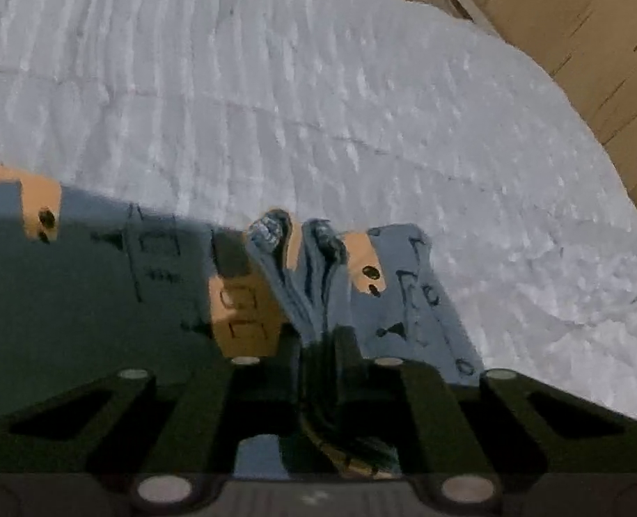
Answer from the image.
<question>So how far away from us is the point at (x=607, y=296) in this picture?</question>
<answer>It's roughly 391 mm from the lens.</answer>
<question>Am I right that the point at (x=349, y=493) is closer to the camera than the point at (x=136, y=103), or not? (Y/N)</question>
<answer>Y</answer>
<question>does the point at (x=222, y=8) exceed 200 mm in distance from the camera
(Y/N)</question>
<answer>Y</answer>
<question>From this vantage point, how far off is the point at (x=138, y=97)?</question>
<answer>About 261 mm from the camera.</answer>
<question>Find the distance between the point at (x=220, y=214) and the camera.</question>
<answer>It's about 242 mm away.</answer>
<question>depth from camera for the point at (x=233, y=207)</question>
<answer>About 249 mm.</answer>
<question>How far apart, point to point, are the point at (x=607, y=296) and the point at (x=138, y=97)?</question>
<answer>I get 387 mm.</answer>
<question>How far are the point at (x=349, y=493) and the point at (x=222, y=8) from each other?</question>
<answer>Somewhere around 356 mm.</answer>
